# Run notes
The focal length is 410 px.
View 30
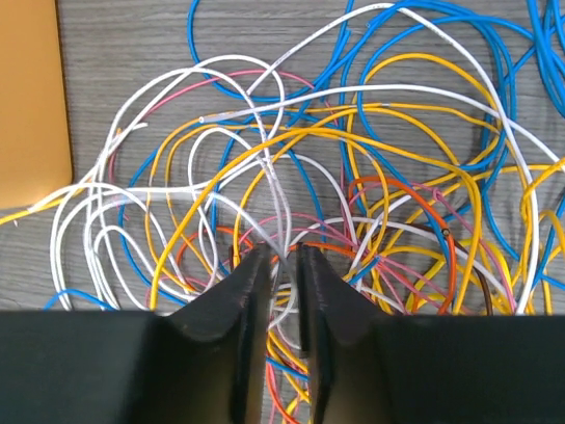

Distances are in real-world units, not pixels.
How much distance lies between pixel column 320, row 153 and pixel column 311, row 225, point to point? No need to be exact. approximately 3 cm
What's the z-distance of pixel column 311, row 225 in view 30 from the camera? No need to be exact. approximately 18 cm
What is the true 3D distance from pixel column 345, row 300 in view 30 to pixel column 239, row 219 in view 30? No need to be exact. approximately 10 cm
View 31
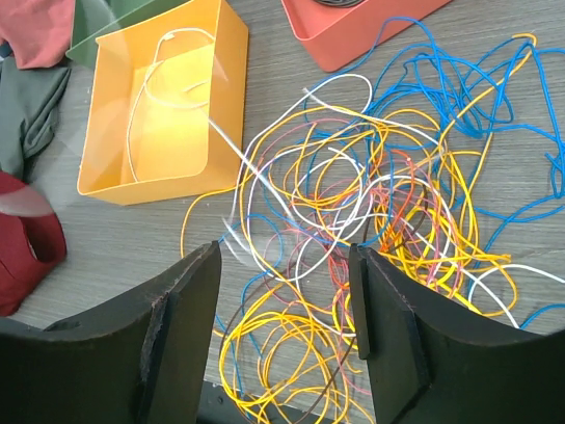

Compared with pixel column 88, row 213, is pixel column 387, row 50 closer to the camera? yep
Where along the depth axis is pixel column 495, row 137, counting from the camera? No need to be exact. approximately 32 cm
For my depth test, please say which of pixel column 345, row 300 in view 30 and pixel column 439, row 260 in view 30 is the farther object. pixel column 439, row 260 in view 30
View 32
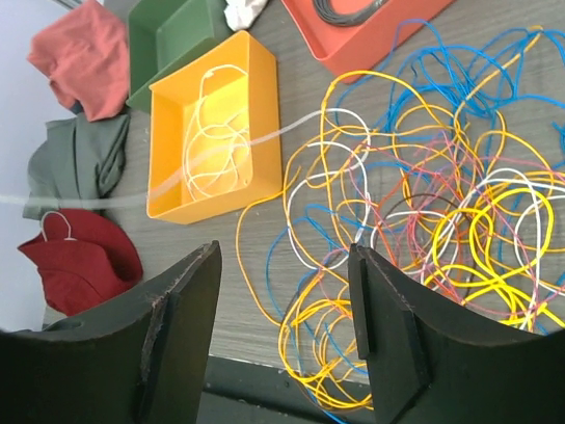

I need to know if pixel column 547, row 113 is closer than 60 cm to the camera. yep
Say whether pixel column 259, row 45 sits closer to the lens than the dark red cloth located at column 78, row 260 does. yep
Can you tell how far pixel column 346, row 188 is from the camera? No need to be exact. approximately 43 cm
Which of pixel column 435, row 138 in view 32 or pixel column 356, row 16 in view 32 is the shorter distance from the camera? pixel column 435, row 138 in view 32
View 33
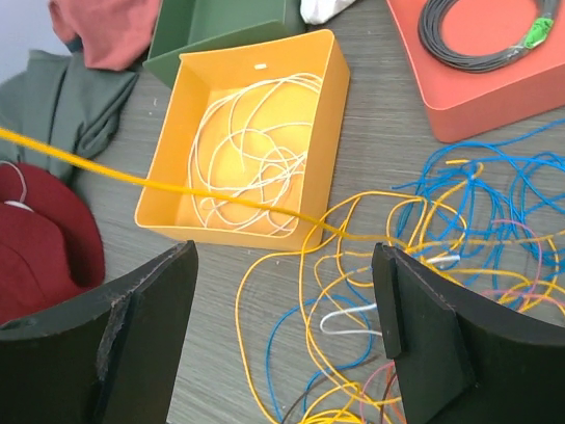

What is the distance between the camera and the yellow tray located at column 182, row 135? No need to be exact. approximately 46 cm
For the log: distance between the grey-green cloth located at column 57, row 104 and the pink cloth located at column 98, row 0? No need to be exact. approximately 15 cm
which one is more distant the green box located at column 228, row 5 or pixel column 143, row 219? the green box located at column 228, row 5
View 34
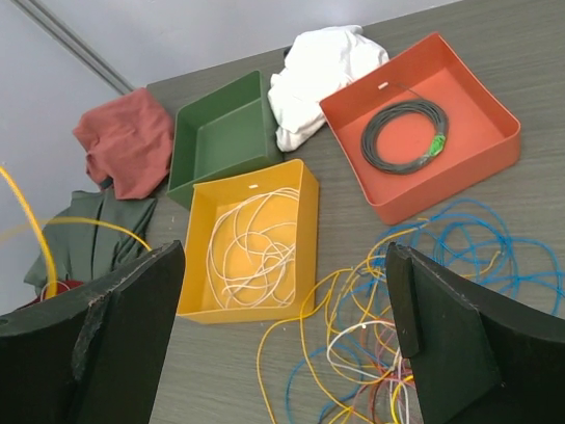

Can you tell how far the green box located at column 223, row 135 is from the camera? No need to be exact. approximately 74 cm
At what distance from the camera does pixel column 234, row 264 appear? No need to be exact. approximately 59 cm
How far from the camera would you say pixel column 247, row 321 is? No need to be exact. approximately 54 cm
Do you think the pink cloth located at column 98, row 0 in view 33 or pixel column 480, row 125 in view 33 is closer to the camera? pixel column 480, row 125 in view 33
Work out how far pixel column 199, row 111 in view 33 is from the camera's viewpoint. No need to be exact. approximately 48 cm
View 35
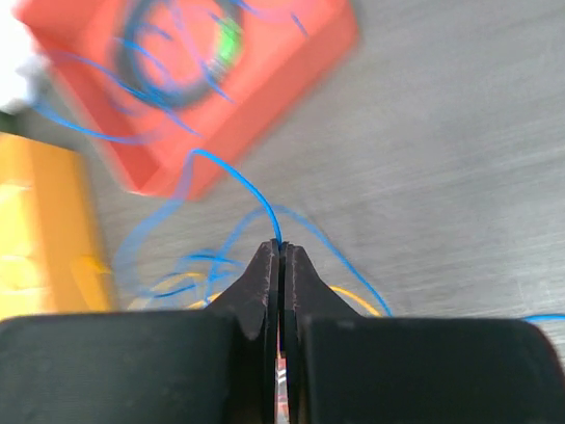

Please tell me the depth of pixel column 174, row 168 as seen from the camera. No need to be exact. approximately 26 cm
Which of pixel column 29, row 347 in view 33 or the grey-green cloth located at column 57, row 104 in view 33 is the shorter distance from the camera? pixel column 29, row 347 in view 33
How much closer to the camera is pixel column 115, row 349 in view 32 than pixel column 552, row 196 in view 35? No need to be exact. 16 cm
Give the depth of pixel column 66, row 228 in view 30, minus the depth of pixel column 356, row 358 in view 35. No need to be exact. 18 cm
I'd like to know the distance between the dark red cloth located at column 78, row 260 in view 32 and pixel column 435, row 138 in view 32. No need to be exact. approximately 56 cm
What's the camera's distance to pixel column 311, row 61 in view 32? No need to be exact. approximately 50 cm
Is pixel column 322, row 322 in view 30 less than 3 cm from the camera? nope
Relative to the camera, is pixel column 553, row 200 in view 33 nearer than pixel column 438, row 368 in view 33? nope
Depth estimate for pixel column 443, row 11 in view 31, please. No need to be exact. approximately 36 cm
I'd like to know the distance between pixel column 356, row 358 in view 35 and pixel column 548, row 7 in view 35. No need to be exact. approximately 28 cm
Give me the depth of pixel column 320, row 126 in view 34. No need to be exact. approximately 62 cm
